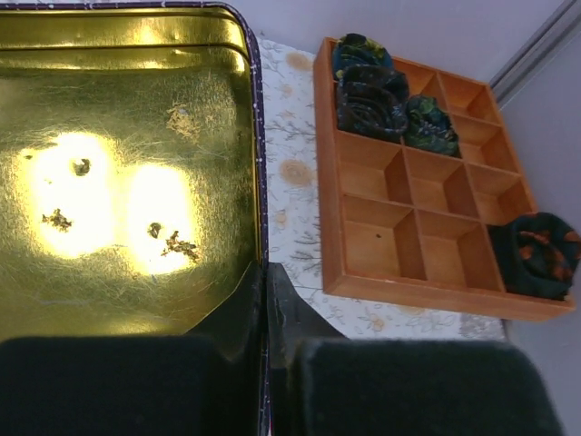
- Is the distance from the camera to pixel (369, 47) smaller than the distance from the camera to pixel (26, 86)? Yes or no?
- no
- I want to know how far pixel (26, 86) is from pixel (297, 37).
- 18.5in or so.
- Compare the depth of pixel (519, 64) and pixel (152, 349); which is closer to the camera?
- Looks like pixel (152, 349).
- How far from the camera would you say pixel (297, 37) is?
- Its depth is about 22.5in.
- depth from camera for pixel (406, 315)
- I'd estimate 15.9in.
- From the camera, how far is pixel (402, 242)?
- Approximately 16.8in.
